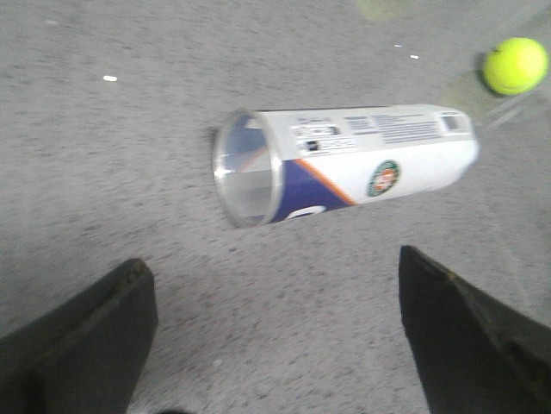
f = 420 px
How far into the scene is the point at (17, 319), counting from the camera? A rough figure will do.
approx. 212 millimetres
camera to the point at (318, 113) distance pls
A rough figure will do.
approx. 277 millimetres
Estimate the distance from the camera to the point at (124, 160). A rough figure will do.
approx. 270 millimetres
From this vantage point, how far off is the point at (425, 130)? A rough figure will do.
approx. 314 millimetres
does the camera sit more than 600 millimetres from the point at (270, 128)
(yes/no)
no
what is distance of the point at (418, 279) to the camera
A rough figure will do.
approx. 104 millimetres
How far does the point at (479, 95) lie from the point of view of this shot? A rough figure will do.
approx. 515 millimetres
